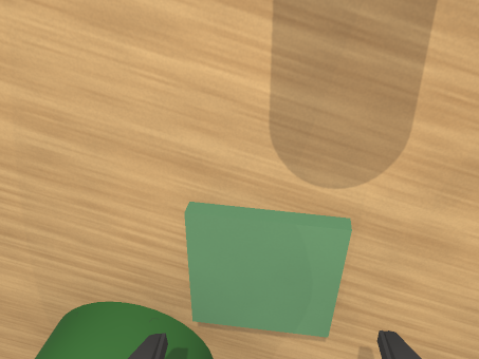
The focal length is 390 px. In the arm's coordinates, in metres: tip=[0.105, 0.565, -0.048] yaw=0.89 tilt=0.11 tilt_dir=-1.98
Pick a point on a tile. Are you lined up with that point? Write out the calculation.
Tile: at (264, 267)
Where the gripper would land: (277, 294)
Error right in the picture ~ -0.004 m
Error up in the picture ~ 0.012 m
Picture right, in the arm's axes = (cos(yaw), sin(yaw)) = (cos(0.89), sin(0.89)) = (0.629, 0.777)
Picture up, in the arm's axes = (-sin(yaw), cos(yaw)) = (-0.777, 0.629)
Move = error right * picture right + error up * picture up = -0.004 * (0.629, 0.777) + 0.012 * (-0.777, 0.629) = (-0.012, 0.004) m
Goal = tip + move = (0.105, 0.565) + (-0.012, 0.004) = (0.093, 0.569) m
Length of the move = sqrt((-0.012)**2 + 0.004**2) = 0.013 m
Lined up (within 0.02 m)? 0.013 < 0.02, so yes
